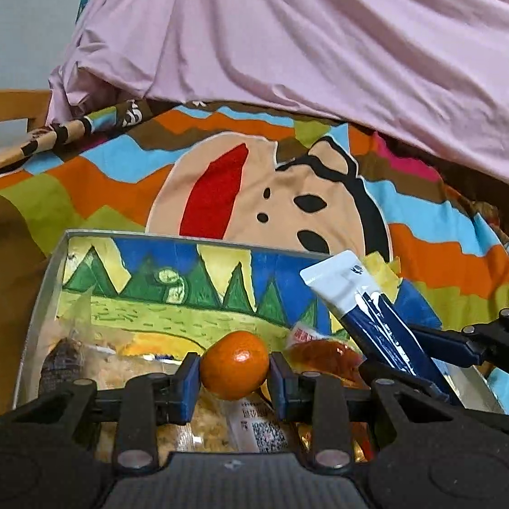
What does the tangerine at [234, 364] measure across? 1.3in
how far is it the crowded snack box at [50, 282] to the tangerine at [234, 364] 6.4in
